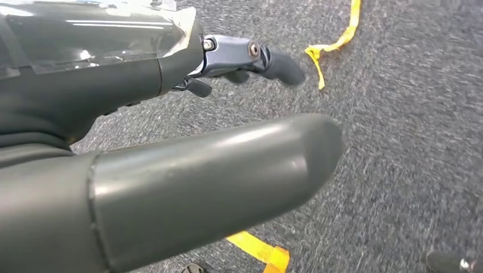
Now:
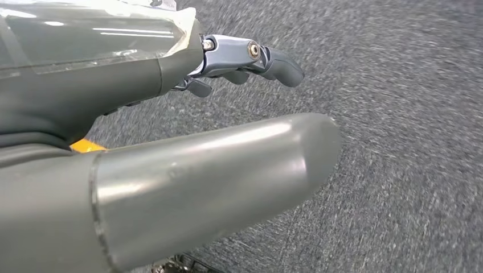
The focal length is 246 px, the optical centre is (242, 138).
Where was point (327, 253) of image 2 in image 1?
out of view
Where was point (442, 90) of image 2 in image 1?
out of view
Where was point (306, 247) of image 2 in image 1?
out of view
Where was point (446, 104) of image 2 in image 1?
out of view
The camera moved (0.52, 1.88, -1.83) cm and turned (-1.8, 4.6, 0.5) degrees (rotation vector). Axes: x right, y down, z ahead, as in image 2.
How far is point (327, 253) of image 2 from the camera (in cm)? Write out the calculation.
In image 1: out of view, so can't triangulate
Depth by eye ≈ 35.4 cm
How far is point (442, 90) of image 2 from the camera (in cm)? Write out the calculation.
In image 1: out of view, so can't triangulate
Depth by eye ≈ 37.8 cm
